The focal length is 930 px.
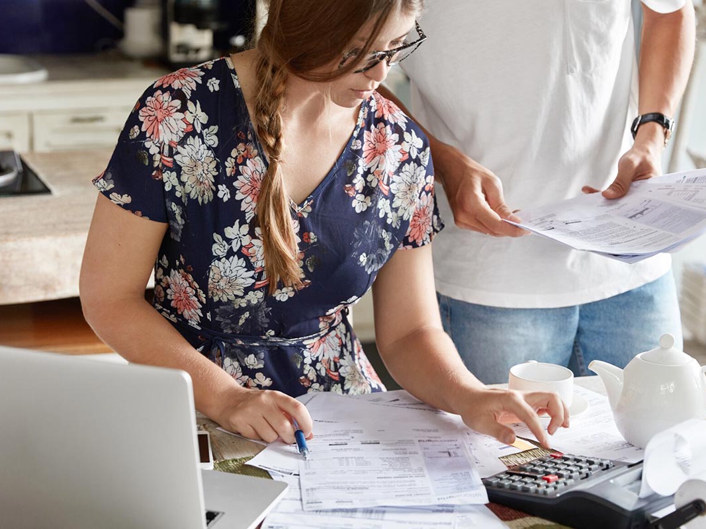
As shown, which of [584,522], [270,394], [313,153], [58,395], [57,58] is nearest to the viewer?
[58,395]

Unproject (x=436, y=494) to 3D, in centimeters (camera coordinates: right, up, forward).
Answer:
(9, -26, 104)

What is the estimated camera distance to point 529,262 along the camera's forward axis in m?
1.58

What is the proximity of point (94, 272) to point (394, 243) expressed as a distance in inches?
17.5

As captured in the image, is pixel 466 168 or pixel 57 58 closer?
pixel 466 168

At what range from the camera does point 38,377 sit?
809 mm

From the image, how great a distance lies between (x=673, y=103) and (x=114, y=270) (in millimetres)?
955

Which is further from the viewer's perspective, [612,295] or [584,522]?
[612,295]

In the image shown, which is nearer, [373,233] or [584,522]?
[584,522]

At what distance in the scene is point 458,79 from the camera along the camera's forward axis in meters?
1.55

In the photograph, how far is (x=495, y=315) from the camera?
1.60 meters

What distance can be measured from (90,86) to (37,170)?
1.20 m

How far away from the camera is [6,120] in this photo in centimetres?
345

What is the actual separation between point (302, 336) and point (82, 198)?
0.95 m

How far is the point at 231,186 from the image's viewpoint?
1324 mm

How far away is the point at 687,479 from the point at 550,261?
639 millimetres

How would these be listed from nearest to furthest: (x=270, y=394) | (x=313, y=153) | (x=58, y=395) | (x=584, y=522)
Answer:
(x=58, y=395)
(x=584, y=522)
(x=270, y=394)
(x=313, y=153)

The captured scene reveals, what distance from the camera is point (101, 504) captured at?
0.85 meters

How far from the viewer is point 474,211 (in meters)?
1.45

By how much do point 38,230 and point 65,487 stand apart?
46.9 inches

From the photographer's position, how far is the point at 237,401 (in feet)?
3.91

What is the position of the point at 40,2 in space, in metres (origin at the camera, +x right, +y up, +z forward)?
(-1.36, 1.14, 4.02)

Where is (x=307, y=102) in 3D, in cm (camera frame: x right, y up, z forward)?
(-7, 24, 135)
